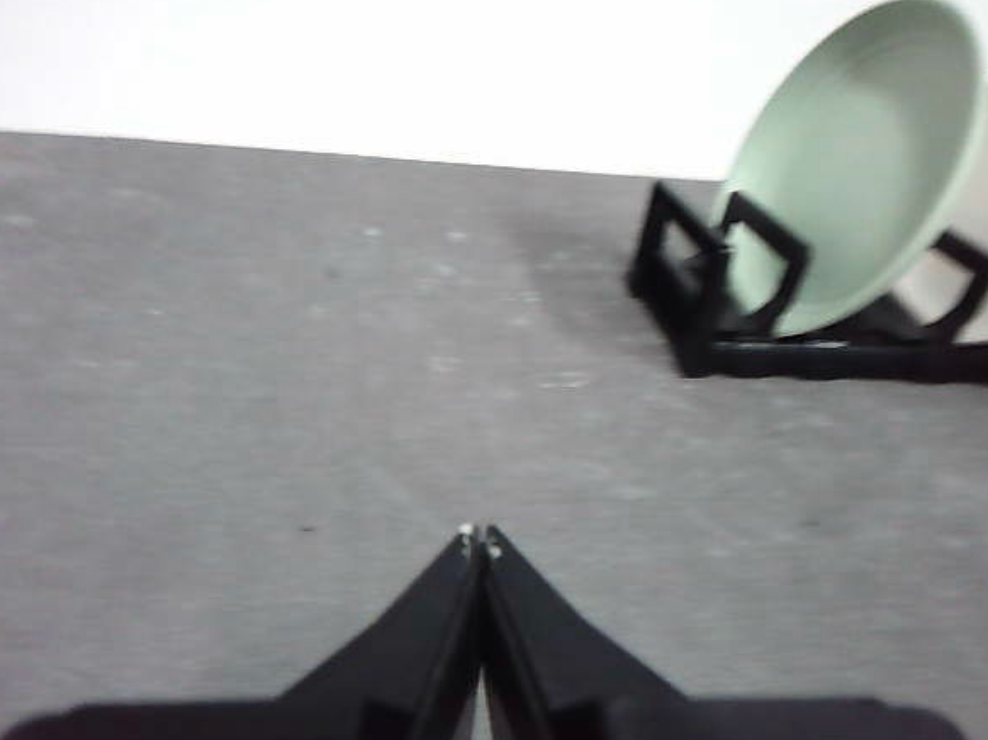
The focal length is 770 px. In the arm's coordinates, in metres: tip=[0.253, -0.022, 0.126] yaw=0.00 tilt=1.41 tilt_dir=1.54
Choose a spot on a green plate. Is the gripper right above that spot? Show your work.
Green plate: pixel (858, 153)
Where the gripper would land: below the picture
Offset right in the picture ≈ 0.226 m
Offset up in the picture ≈ 0.368 m
Picture right, in the arm's axes = (cos(yaw), sin(yaw)) = (cos(0.00), sin(0.00)) = (1.000, 0.000)
Picture up, in the arm's axes = (-sin(yaw), cos(yaw)) = (0.000, 1.000)
Move = offset right × picture right + offset up × picture up = 0.226 × (1.000, 0.000) + 0.368 × (0.000, 1.000) = (0.226, 0.368) m
Goal = tip + move = (0.253, -0.022) + (0.226, 0.368) = (0.479, 0.346) m
Distance to move = √(0.226² + 0.368²) = 0.432 m
Lined up (within 0.02 m)? 0.432 ≥ 0.02, so no
